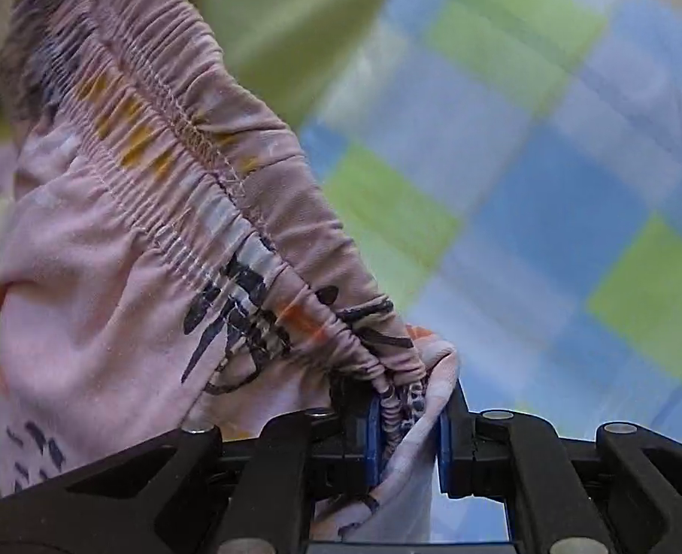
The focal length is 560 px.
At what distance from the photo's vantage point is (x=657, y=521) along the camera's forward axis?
0.191ft

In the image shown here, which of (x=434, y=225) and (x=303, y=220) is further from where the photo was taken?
(x=434, y=225)

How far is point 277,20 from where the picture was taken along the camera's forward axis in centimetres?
74.2

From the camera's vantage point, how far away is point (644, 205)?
1.896ft

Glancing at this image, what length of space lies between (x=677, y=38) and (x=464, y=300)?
0.411 meters

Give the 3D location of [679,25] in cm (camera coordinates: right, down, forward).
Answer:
(38.0, -29.2, 51.0)

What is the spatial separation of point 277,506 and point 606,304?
647mm

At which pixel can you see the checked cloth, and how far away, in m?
(607, 174), 0.582 m

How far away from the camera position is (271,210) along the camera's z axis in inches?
4.90

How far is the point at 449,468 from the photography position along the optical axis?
0.089 meters

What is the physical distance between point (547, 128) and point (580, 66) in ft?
0.272

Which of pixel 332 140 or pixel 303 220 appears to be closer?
pixel 303 220

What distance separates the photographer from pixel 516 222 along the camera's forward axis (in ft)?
2.092

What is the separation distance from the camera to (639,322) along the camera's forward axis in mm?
615

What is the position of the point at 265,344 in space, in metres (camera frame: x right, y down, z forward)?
(-0.017, 0.015, 0.126)

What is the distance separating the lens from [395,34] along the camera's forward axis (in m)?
0.626

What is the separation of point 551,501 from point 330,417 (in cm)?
4.4
